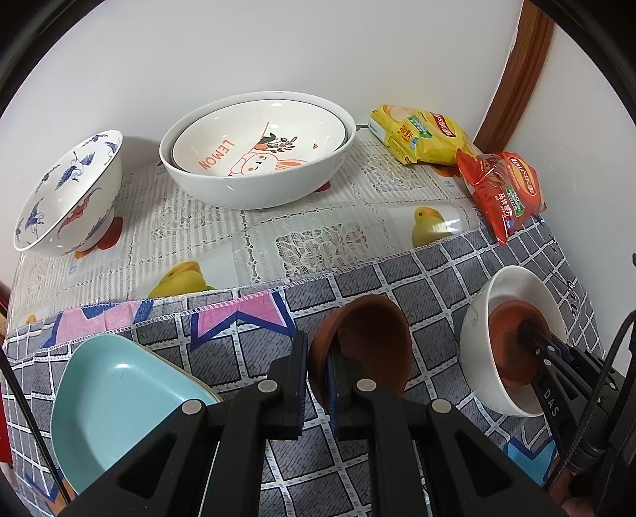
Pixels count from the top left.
- What is the direct line distance between the white bowl located at <480, 358> and the small brown bowl located at <370, 337> in inches? Return JSON.
- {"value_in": 3.1}
- Determine the distance from the spot at pixel <186, 111> to the spot at pixel <158, 107>. (in inches) Return JSON.
- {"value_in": 1.6}
- How far from the camera would you say the white bowl located at <480, 358> is in inches? Return JSON.
- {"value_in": 4.9}
